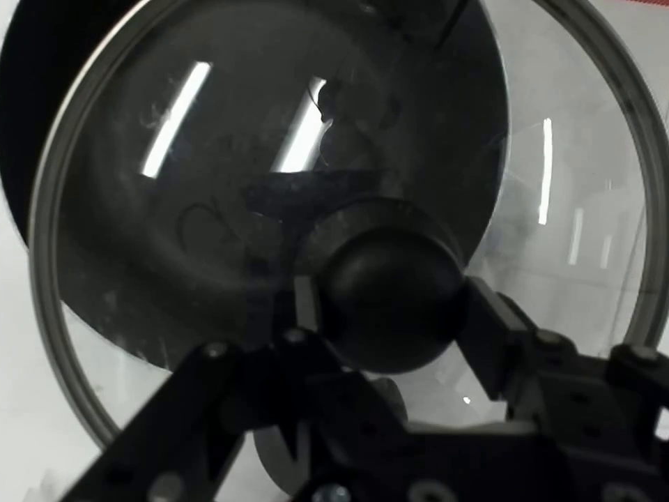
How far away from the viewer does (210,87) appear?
0.651ft

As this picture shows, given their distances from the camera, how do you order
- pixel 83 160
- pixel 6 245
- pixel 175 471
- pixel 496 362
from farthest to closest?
pixel 6 245 > pixel 83 160 > pixel 496 362 > pixel 175 471

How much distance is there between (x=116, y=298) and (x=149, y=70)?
0.310ft

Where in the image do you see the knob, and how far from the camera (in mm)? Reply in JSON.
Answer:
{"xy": [391, 299], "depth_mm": 161}

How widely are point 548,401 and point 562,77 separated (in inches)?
12.64

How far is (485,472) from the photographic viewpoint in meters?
0.089

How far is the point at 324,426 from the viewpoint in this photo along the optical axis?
0.092m

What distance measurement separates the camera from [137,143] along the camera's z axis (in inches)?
7.87

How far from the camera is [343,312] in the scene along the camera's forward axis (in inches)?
6.35

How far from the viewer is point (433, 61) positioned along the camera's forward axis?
210mm

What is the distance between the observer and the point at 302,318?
0.453 ft

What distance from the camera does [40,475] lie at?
1.277 feet

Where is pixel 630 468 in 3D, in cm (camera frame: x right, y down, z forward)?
(4.5, 3.3, 8.2)

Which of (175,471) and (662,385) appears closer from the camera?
(175,471)

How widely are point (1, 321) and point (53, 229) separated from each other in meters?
0.230

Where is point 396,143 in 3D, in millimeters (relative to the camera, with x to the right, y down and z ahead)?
(25, -44, 213)

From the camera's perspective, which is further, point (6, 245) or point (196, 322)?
point (6, 245)

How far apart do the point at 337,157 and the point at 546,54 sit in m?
0.226
